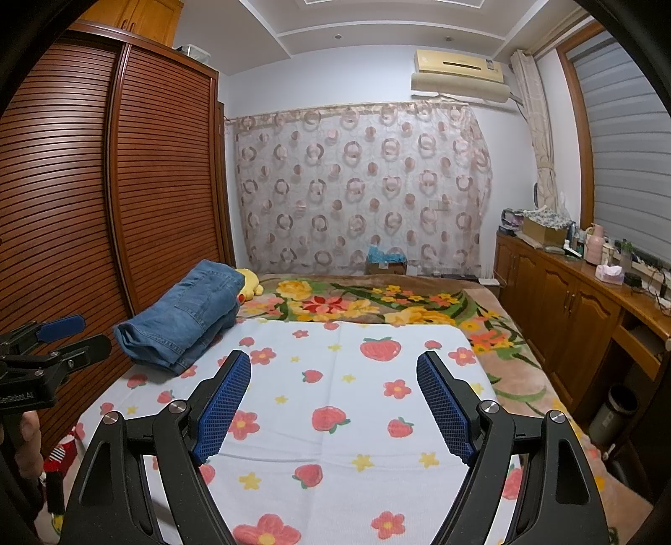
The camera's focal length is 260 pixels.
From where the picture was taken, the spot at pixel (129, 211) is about 28.8 inches away.
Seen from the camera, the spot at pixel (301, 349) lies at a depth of 21.3 inches.
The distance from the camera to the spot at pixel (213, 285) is 23.0 inches.
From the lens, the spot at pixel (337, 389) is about 16.8 inches away.
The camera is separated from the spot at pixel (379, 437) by 12.8 inches.
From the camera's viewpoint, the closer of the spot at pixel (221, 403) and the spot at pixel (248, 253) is the spot at pixel (221, 403).
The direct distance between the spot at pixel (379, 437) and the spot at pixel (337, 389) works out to 4.8 inches.
